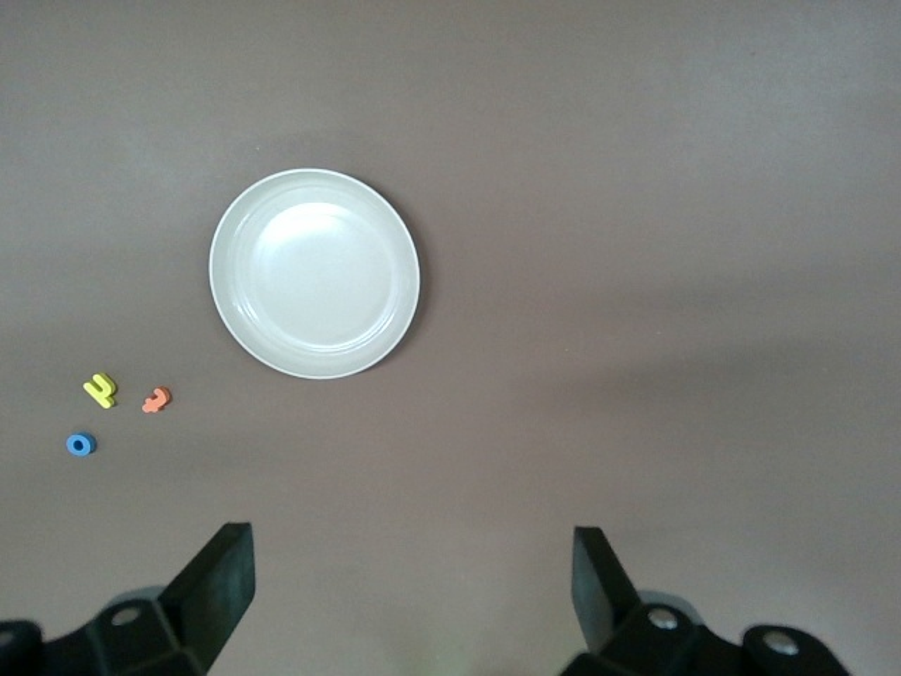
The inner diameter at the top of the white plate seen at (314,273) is 18.7 cm.
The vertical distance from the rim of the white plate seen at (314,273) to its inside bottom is 2.1 cm.
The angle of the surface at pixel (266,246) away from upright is 84 deg.
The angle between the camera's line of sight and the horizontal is 76 deg.
